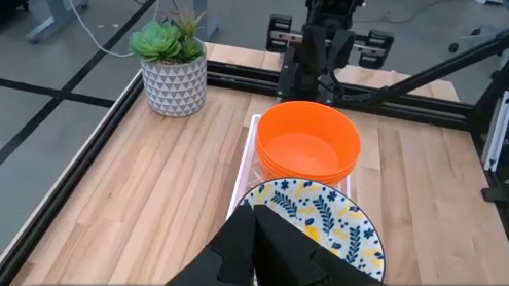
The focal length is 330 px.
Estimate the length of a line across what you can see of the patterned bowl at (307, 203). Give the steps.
Real size ≈ 10.7 cm
Edge pixels: (264, 183), (382, 249)
Apparent size = √((382 - 264)² + (249 - 183)²) = 135 px
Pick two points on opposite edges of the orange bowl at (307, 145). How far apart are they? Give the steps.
Real size ≈ 11.8 cm
Edge pixels: (257, 132), (360, 148)
Apparent size = √((360 - 257)² + (148 - 132)²) = 104 px
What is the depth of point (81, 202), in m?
0.565
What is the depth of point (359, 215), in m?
0.278
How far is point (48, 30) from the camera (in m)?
2.670
